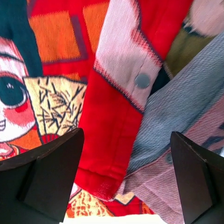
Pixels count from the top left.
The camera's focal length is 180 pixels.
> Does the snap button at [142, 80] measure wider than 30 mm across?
No
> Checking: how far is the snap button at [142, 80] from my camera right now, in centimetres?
17.3
